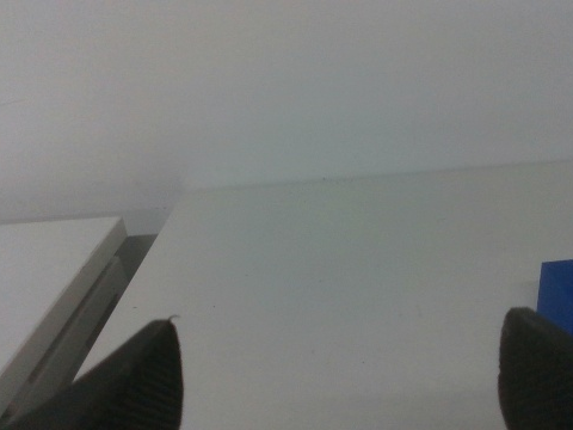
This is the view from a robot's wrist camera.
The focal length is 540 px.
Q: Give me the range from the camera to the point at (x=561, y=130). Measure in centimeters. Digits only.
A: 58.8
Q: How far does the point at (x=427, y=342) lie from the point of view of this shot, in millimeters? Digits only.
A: 372
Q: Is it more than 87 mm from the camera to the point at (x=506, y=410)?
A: yes
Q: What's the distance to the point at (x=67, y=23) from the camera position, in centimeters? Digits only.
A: 57.5
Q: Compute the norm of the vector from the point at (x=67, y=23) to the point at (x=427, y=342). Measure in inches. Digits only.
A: 18.8
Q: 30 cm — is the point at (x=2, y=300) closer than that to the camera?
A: no
